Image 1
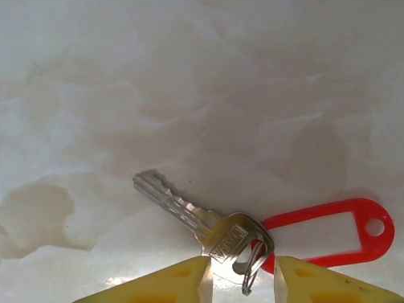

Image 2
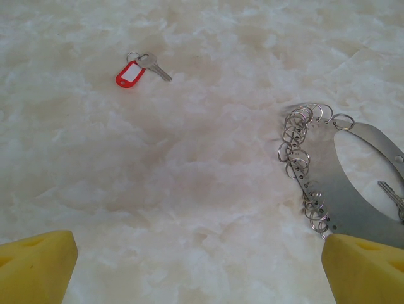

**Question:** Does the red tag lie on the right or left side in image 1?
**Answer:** Right.

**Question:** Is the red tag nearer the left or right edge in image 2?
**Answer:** Left.

